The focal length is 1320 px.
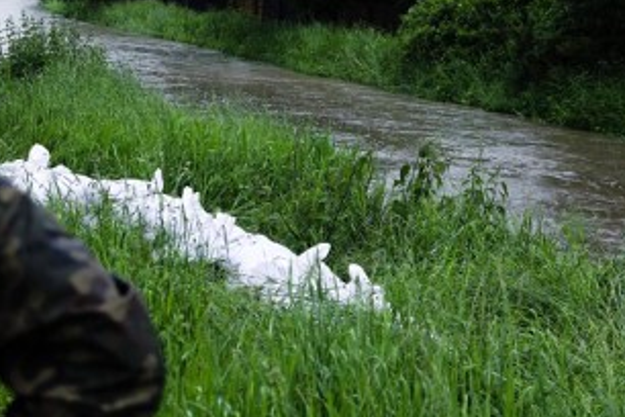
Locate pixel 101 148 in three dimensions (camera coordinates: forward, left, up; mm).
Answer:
(7988, 1294, 369)

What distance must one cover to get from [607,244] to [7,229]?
6601 mm

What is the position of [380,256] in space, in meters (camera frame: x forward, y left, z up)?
(6.03, -0.31, -0.22)

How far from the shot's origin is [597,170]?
11.3 m

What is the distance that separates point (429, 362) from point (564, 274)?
196cm

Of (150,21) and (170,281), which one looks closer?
(170,281)

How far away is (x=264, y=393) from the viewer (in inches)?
128

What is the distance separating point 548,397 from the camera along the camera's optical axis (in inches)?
136

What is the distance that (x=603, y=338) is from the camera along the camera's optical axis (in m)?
4.20

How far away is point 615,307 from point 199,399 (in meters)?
2.25

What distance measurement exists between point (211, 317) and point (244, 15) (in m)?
27.2

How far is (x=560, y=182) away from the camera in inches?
410

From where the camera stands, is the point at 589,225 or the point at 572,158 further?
the point at 572,158

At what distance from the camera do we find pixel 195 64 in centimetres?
2382

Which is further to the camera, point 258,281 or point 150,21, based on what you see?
point 150,21

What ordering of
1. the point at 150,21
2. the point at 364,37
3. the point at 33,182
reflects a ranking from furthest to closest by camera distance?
1. the point at 150,21
2. the point at 364,37
3. the point at 33,182

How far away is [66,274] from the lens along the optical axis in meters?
1.38

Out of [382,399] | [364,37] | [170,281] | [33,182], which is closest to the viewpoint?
[382,399]

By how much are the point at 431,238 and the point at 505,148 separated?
646cm

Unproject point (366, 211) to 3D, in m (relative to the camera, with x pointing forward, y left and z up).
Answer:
(6.81, -0.28, -0.01)

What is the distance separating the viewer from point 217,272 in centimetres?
540

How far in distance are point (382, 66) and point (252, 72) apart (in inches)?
108

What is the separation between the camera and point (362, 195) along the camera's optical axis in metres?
6.88
